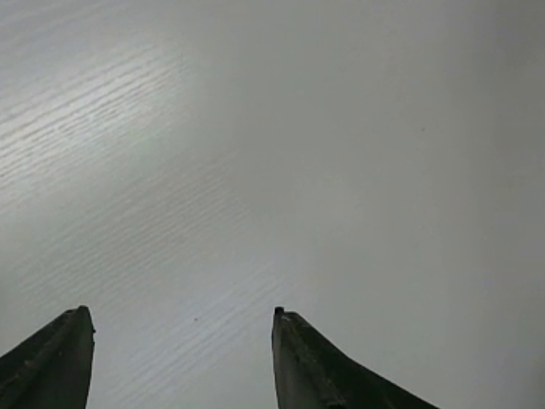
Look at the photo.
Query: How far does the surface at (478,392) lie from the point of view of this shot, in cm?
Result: 51.5 centimeters.
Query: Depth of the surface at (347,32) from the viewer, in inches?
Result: 16.5 inches.
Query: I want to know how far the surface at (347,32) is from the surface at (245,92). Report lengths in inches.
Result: 3.8 inches.
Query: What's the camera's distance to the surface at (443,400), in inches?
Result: 19.1 inches.
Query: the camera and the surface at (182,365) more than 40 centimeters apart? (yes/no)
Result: No.
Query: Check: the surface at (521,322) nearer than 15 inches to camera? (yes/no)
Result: No.
